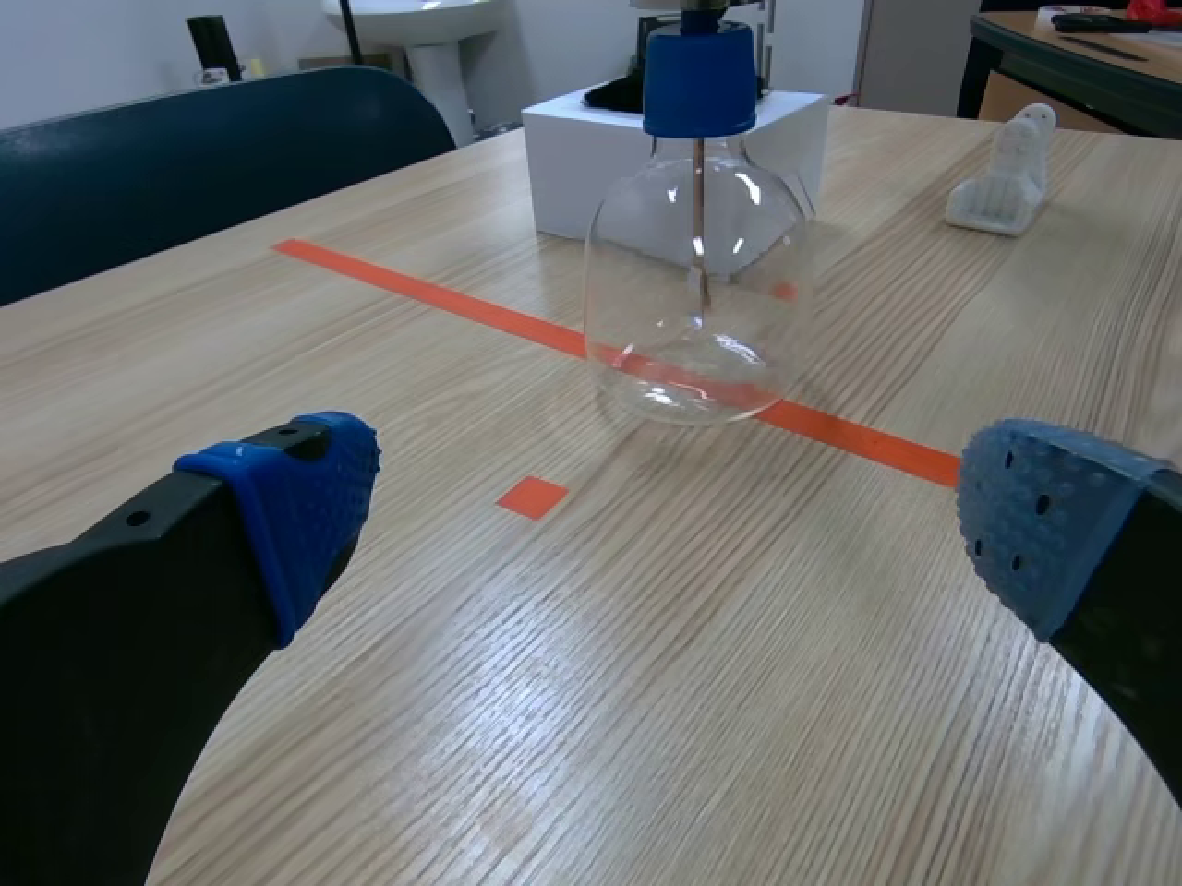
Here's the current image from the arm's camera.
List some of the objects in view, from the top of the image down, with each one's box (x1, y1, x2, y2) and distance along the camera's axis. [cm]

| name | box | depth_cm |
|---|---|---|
| dark blue chair | [0, 66, 454, 305] | 50.8 |
| white box | [523, 89, 829, 240] | 43.7 |
| white plastic part | [946, 103, 1056, 236] | 45.0 |
| clear glass bottle | [585, 137, 813, 425] | 25.5 |

